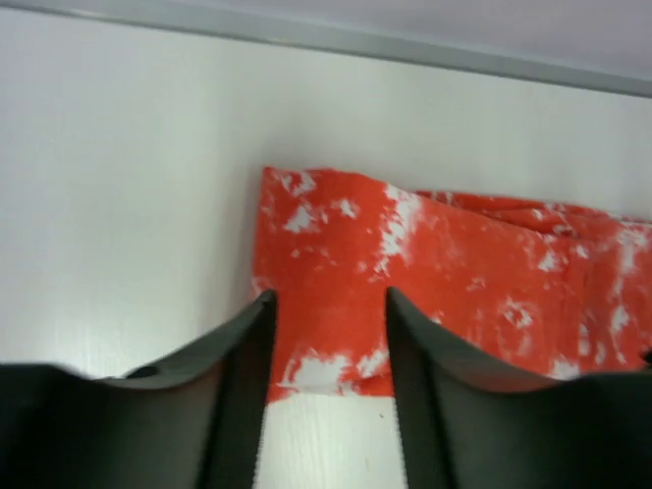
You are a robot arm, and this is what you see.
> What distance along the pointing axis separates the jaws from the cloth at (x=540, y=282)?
The axial distance from the jaws to the cloth at (x=540, y=282) is 16.8 centimetres.
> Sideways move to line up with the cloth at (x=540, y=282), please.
The lateral offset of the cloth at (x=540, y=282) from the gripper fingertips is 23.4 centimetres right.
